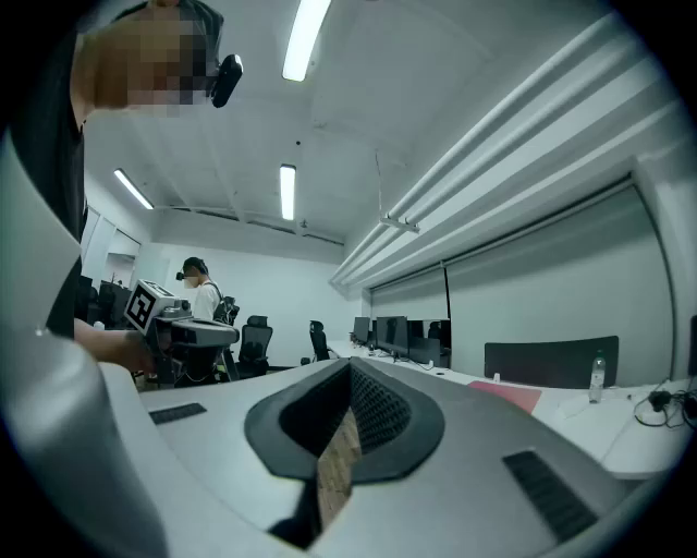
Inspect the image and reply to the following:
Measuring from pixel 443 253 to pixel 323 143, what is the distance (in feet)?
6.825

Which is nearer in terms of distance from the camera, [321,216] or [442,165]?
[442,165]

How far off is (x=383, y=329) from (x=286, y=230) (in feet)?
10.894

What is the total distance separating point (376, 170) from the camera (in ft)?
7.364

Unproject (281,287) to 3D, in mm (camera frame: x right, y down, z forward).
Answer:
(-1494, 223, 3403)

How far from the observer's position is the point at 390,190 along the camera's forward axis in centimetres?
228.6

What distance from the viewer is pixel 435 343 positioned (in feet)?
4.247

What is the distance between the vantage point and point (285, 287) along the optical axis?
11.286 feet

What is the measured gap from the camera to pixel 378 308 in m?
2.943

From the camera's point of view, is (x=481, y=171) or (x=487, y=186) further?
(x=487, y=186)

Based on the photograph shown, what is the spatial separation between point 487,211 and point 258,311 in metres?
3.802

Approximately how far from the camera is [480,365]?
107.9 cm

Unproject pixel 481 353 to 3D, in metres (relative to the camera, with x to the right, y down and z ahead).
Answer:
(1.115, 0.651, 1.098)

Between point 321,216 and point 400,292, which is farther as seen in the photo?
point 321,216

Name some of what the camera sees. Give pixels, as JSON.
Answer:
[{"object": "person", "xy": [200, 296]}, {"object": "desk mat", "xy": [510, 395]}]

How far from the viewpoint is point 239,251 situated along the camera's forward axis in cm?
324.1

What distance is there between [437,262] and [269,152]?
2.780 metres

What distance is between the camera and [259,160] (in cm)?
208.7
